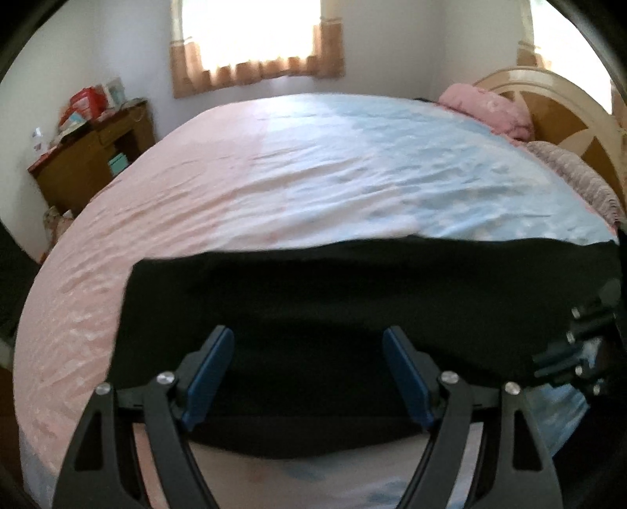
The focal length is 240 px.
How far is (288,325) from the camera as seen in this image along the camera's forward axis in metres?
0.147

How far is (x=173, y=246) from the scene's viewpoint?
21.7cm

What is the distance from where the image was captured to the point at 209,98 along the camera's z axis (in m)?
1.614

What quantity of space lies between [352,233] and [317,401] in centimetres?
15.9

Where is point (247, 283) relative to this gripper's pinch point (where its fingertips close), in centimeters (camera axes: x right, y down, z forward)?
(-4.2, -2.2, 3.5)

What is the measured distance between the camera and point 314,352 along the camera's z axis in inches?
5.38

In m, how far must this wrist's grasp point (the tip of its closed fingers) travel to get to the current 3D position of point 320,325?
0.019

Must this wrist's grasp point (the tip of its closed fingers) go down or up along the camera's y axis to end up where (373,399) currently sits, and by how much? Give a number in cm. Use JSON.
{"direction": "down", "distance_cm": 4.2}

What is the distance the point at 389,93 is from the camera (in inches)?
65.29

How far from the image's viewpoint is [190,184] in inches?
12.41

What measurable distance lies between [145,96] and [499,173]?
2.564 m

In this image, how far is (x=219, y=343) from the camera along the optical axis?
9.9 centimetres

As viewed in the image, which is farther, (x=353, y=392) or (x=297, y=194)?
(x=297, y=194)

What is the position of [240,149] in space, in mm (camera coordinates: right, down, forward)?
(-131, -225, 416)

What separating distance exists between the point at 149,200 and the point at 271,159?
0.680 feet

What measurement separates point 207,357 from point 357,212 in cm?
21.5

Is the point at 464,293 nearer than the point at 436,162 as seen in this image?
Yes

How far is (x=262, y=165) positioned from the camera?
0.356 m

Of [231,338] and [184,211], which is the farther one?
[184,211]

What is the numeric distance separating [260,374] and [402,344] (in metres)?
0.079

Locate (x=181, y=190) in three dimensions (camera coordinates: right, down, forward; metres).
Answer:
(-0.183, -0.108, 0.302)

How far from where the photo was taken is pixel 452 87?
3.062ft

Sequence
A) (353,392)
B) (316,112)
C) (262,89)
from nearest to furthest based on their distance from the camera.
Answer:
(353,392), (316,112), (262,89)

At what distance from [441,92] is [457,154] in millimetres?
1973

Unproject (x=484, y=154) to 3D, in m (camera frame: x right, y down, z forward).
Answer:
(0.457, -0.286, 0.444)

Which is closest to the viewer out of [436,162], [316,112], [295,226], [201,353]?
[201,353]

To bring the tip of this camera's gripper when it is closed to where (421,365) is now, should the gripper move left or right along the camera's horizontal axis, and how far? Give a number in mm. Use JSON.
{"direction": "right", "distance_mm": 45}
